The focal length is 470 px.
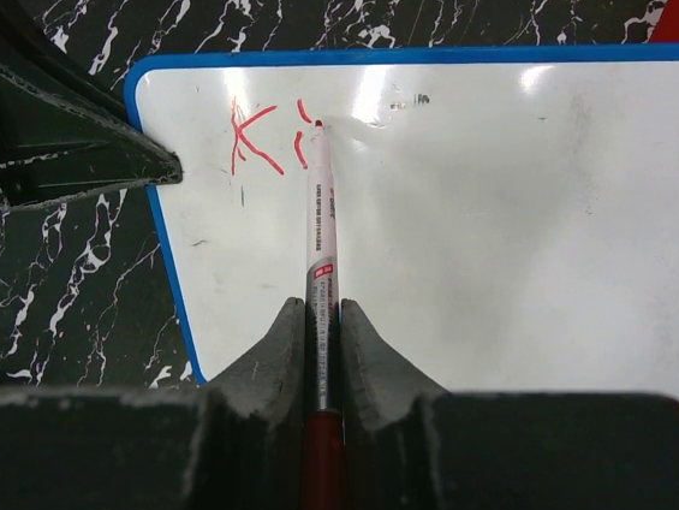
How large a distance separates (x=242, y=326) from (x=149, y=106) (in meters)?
0.135

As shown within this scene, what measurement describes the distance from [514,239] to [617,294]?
0.057m

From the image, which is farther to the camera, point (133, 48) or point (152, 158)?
point (133, 48)

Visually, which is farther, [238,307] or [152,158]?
[238,307]

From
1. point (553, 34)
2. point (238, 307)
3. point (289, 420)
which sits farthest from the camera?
point (553, 34)

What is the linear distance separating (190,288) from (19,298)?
0.665 ft

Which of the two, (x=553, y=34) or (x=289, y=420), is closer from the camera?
(x=289, y=420)

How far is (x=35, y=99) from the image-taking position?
0.196 meters

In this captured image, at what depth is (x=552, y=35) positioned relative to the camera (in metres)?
0.345

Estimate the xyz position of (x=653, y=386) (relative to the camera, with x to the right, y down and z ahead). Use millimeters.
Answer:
(165, 69, 248)

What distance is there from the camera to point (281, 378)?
8.5 centimetres

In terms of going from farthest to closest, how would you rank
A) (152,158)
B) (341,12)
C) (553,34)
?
(341,12), (553,34), (152,158)

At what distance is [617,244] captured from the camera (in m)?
0.218

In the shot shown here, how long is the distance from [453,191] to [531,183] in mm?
34

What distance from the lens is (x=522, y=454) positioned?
0.104ft

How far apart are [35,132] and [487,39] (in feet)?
1.012

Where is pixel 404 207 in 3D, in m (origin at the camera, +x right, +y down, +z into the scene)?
(0.031, -0.023, 0.228)

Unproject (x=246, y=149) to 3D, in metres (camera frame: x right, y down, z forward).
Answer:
(-0.046, -0.052, 0.231)

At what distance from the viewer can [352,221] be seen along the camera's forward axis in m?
0.236

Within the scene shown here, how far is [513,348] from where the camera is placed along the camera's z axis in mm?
250

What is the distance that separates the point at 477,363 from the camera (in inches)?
10.16

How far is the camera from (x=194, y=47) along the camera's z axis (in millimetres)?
404
